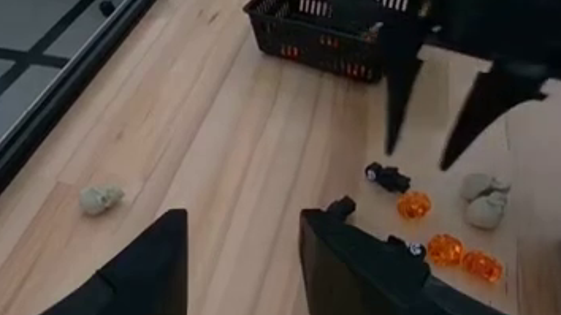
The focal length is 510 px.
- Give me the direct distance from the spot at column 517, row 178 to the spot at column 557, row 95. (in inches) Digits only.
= 5
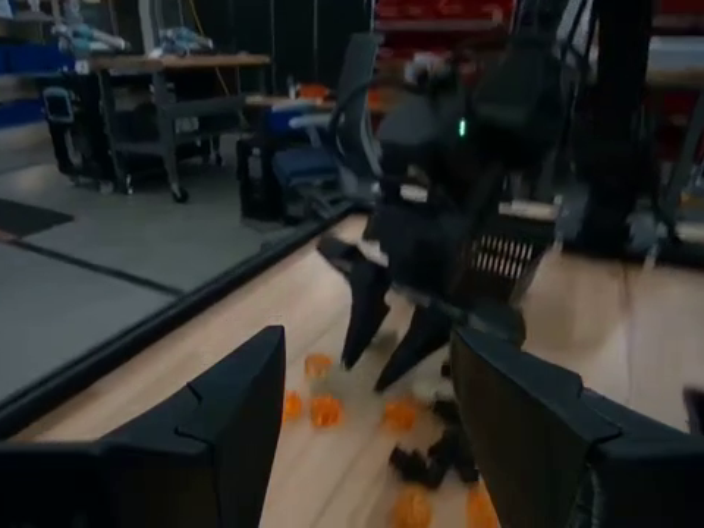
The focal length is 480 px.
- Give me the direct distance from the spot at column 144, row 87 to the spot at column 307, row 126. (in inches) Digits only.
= 78
